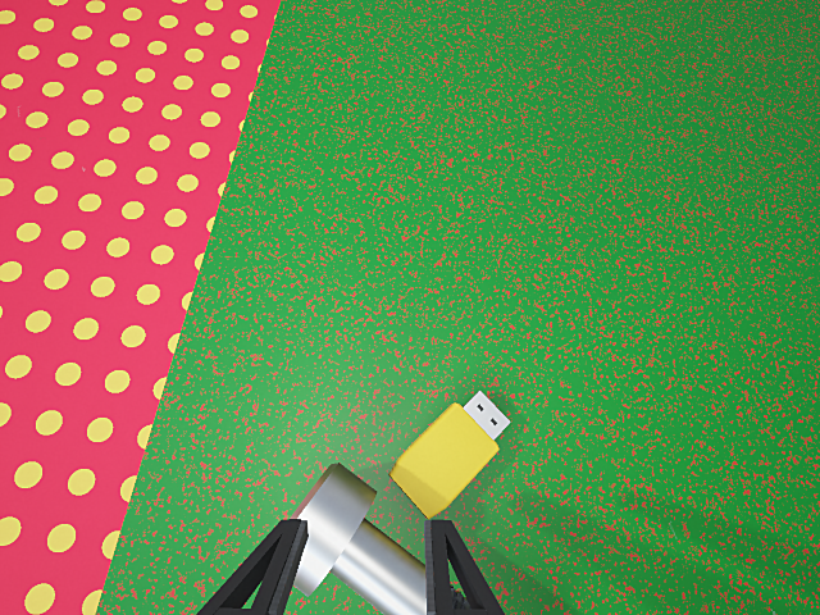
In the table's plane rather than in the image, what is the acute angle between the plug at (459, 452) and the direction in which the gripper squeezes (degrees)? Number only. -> 44
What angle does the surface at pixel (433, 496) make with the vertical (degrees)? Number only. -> 86
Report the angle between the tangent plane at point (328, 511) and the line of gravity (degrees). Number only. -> 71
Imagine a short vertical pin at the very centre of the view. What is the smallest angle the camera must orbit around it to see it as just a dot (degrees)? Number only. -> 20
